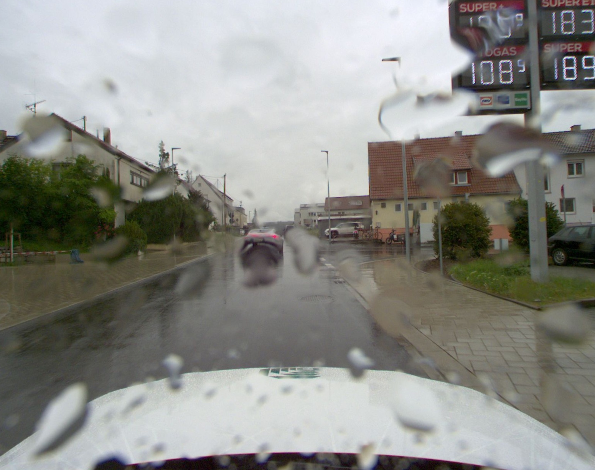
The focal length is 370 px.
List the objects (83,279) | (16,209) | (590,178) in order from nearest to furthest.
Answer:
(16,209) < (83,279) < (590,178)

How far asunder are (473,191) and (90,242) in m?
28.9

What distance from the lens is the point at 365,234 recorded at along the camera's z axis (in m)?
33.8

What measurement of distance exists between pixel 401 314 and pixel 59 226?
22.3 metres

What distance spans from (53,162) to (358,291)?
2579cm

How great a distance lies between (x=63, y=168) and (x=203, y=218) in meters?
14.9

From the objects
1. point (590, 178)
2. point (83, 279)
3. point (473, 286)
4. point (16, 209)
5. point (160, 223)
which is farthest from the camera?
point (590, 178)

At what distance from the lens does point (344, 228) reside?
1536 inches

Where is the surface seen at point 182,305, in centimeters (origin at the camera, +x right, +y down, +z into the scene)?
(-230, 137, 732)

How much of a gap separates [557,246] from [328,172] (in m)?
20.9

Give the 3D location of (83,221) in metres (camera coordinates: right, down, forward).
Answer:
(-12.45, -0.74, 21.10)

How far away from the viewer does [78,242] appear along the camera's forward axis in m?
21.6

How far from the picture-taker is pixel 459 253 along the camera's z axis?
1461cm

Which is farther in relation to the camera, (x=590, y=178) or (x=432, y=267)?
(x=590, y=178)

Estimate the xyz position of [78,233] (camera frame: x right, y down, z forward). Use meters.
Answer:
(-13.24, -0.11, 21.90)

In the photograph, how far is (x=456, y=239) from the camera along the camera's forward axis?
48.7ft

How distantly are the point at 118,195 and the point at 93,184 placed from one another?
14.7 feet

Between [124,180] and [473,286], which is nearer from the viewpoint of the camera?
[473,286]

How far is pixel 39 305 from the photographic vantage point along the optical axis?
24.9ft

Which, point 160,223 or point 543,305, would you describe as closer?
point 543,305

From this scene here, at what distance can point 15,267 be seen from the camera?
1862cm

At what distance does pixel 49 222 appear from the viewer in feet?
70.7

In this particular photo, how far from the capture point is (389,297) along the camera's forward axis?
7.88 meters
